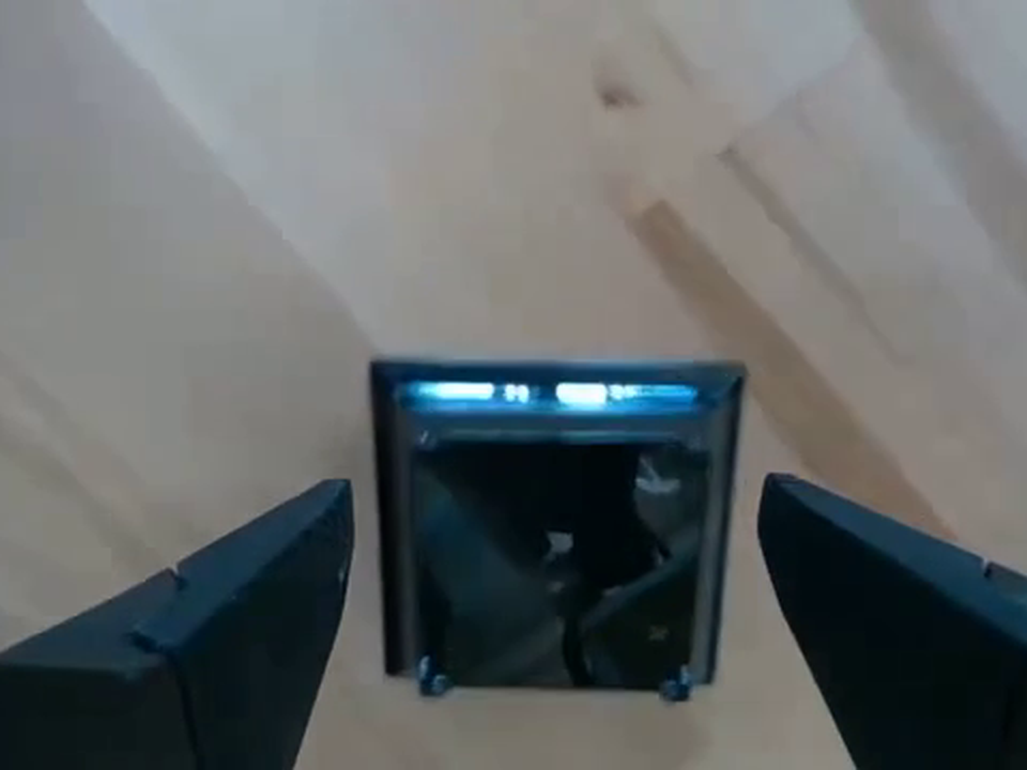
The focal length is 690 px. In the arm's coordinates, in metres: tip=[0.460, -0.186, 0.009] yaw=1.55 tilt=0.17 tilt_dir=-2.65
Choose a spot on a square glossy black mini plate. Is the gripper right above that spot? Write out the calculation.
Square glossy black mini plate: pixel (553, 578)
Going straight down, the gripper lands at: (567, 498)
Error right in the image ≈ -0.002 m
Error up in the image ≈ -0.015 m
Image right, in the arm's axes = (cos(yaw), sin(yaw)) = (cos(1.55), sin(1.55)) = (0.021, 1.000)
Image up, in the arm's axes = (-sin(yaw), cos(yaw)) = (-1.000, 0.021)
Move = error right × image right + error up × image up = -0.002 × (0.021, 1.000) + (-0.015) × (-1.000, 0.021) = (0.015, -0.002) m
Target = tip + move = (0.460, -0.186) + (0.015, -0.002) = (0.475, -0.188) m
Length of the move = √(0.015² + (-0.002)²) = 0.015 m
Lined up (within 0.02 m)? 0.015 < 0.02, so yes
